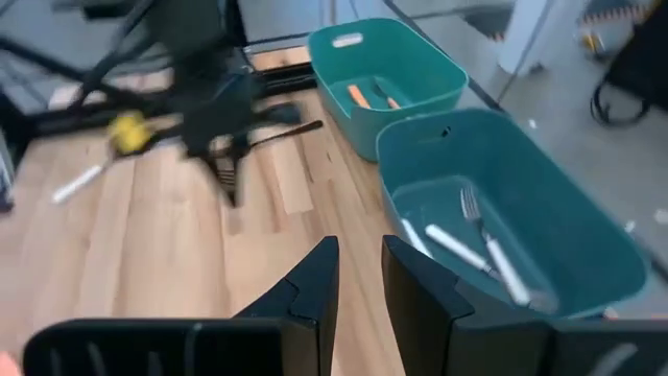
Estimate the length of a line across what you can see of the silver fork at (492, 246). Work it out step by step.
Physical size ≈ 17.7 cm
Opposite edges: (461, 189), (525, 305)
Size in the image = √((525 - 461)² + (305 - 189)²) = 132 px
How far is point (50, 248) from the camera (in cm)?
47.1
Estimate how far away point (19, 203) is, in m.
0.527
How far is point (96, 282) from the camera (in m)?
0.434
